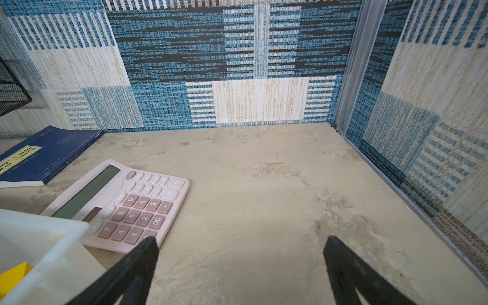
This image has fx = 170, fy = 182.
Measured from the fingertips, the calculator at 123,203 is 216 mm away.
